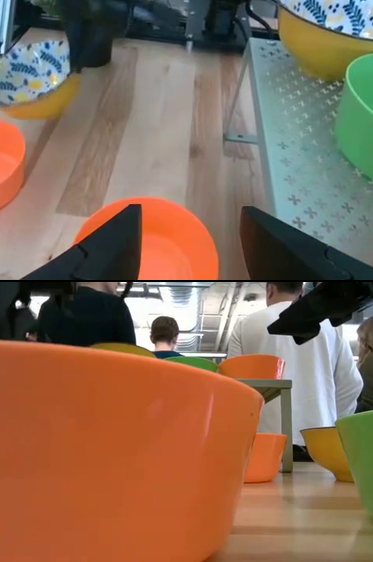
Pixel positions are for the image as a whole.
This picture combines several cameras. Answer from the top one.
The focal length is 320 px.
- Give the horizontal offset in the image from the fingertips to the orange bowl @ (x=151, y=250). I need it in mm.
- Left: 19 mm.
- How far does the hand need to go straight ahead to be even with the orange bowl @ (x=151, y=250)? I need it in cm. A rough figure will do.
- About 16 cm.
